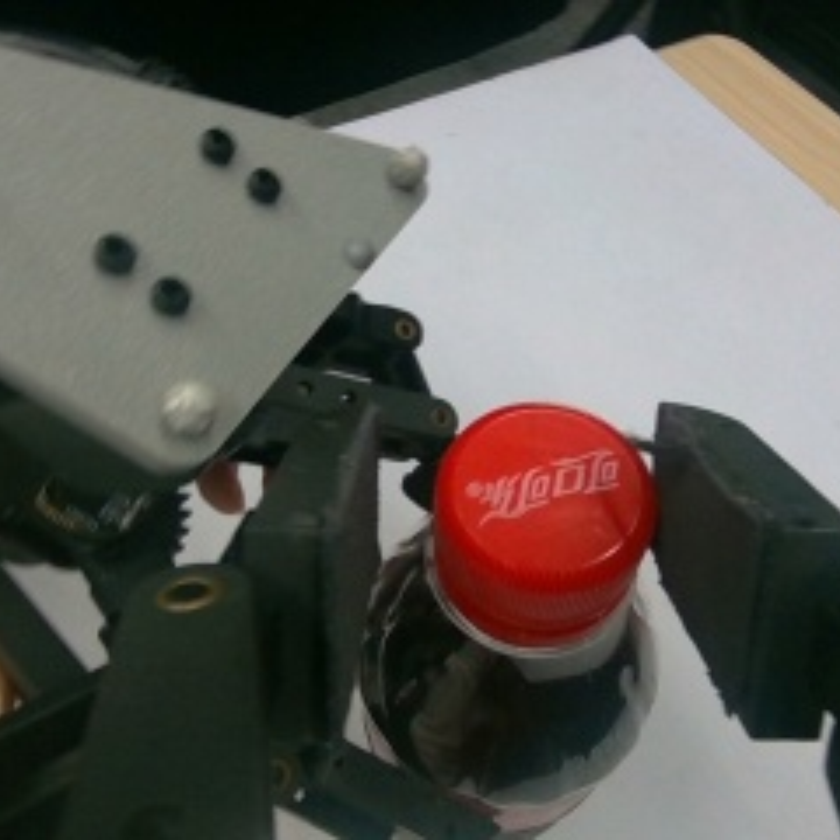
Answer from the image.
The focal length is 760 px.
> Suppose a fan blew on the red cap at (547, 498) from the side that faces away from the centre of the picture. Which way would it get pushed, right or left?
Left
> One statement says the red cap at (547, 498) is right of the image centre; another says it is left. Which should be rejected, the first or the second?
The second
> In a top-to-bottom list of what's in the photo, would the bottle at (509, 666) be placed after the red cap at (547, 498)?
Yes
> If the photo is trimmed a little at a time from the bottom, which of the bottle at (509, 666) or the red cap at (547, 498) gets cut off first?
The bottle
